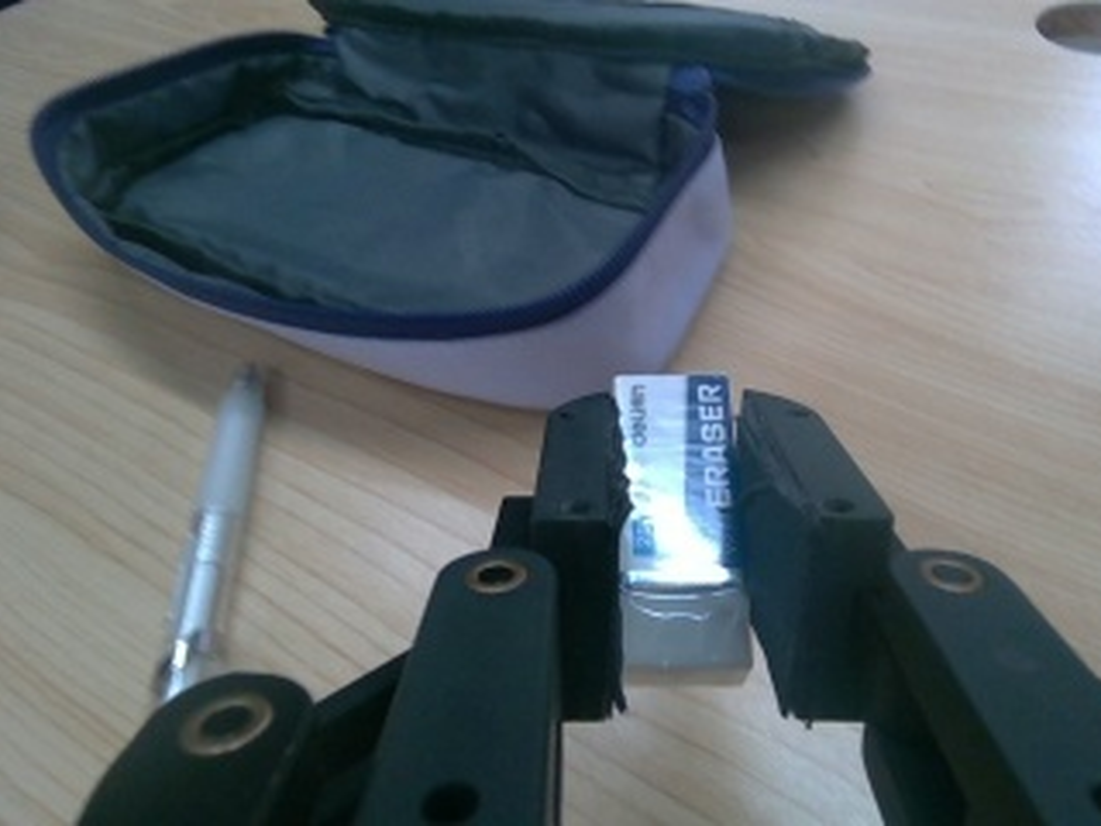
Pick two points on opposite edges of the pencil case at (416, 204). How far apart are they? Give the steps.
Real span ≈ 19.2 cm
Endpoints: (63, 204), (727, 204)
Apparent span = 727 - 63 = 664 px
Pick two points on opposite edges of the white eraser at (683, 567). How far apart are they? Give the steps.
Real span ≈ 4.1 cm
Endpoints: (677, 378), (688, 680)
Apparent span = √((688 - 677)² + (680 - 378)²) = 302 px
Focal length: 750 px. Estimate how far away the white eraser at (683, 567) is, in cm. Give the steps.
Depth = focal length · real span / apparent span = 750 · 4.1 / 302 = 10.2 cm
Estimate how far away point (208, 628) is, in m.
0.16
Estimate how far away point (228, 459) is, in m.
0.19
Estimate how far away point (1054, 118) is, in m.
0.26
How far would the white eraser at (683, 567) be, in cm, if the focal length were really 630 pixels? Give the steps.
Depth = focal length · real span / apparent span = 630 · 4.1 / 302 = 8.6 cm
